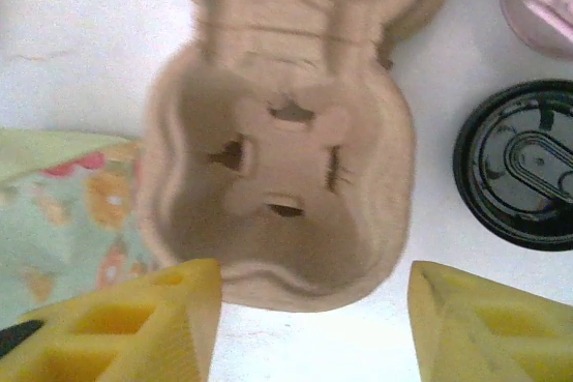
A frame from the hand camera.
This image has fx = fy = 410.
> If the pink cup were knocked straight sideways toward the farther of the photo's left and right edges, which edge would it head for, right or left?
Left.
> Which way must the camera pan, right or left, for the pink cup to arrive at the middle of the frame?
Right.
